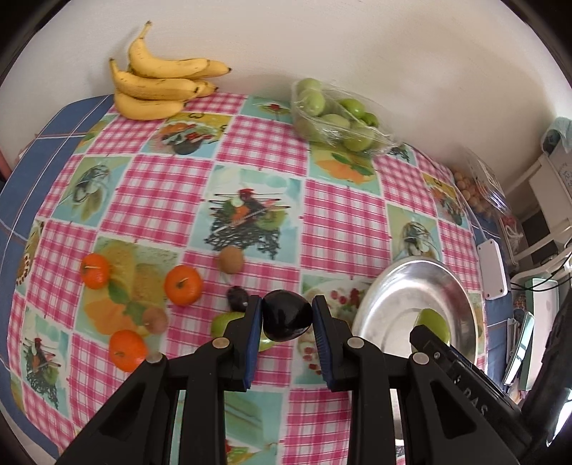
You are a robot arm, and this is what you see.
Q: Of the point at (443,132) and the point at (175,263), which is a longer way from the camera?
A: That would be the point at (443,132).
Q: Of the bowl at (386,297) and the dark plum at (286,315), which is a longer way from the camera?
A: That would be the bowl.
Q: Of the point at (275,257) and the point at (420,172), which is a longer way from the camera?
A: That would be the point at (420,172).
Q: Of the point at (211,327) and the point at (234,337), which is a longer way from the camera?
A: That would be the point at (211,327).
Q: Does the point at (235,431) sit beyond the 2 inches mark from the camera?
A: Yes
Q: Find the distance between the dark plum at (286,315) and the bowl at (386,297). In inches, please. A rough figure will do.
A: ~7 inches
Q: Could you tell me how far apart the point at (175,263) and the point at (235,431) really are (inches)? A rough figure will do.
A: The distance is about 7 inches.
Q: How far is it from the point at (420,172) over to the point at (275,257) (inches)? A rough figure will do.
A: Roughly 14 inches.
